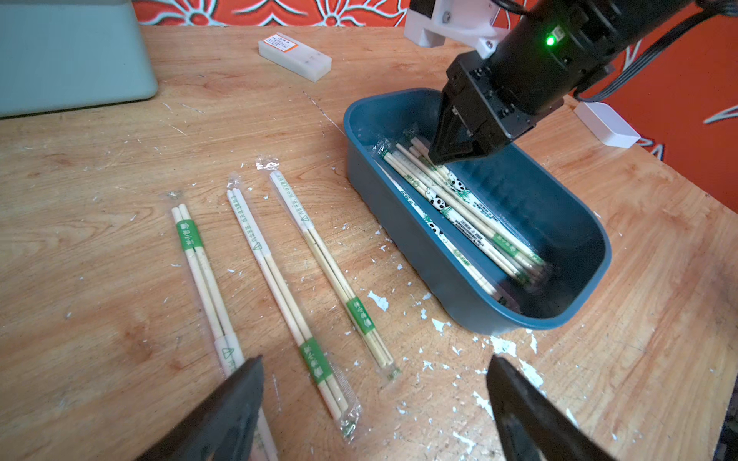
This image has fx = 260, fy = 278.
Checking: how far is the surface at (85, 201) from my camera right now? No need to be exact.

208 mm or so.

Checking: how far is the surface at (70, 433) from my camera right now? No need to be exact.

138 mm or so.

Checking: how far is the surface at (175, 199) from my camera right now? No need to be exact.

226 mm or so.

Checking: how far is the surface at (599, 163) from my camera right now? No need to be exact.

431 mm or so.

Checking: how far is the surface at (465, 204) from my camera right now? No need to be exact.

285 mm or so.

